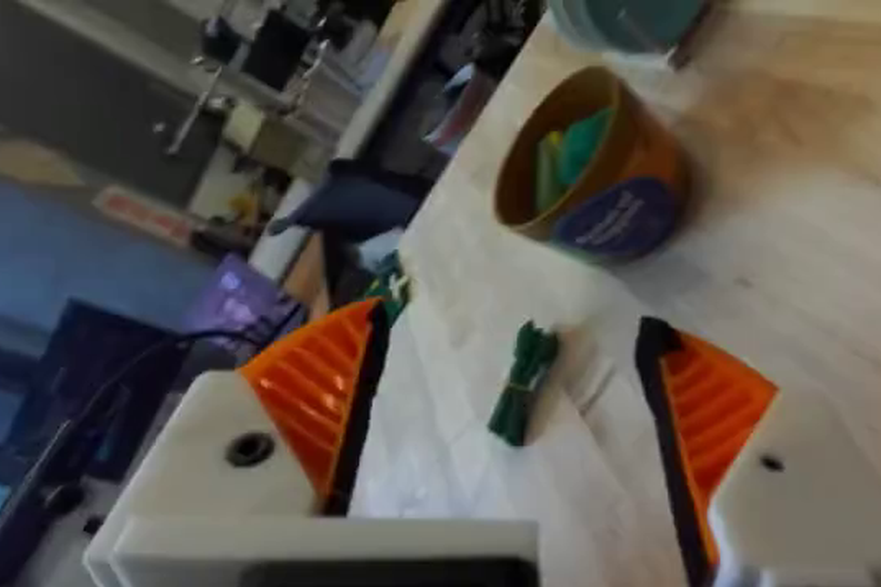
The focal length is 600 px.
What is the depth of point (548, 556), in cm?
41.8
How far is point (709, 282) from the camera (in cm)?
40.4
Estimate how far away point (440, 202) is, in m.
0.888
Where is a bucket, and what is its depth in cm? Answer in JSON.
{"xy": [607, 222], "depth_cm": 42.8}
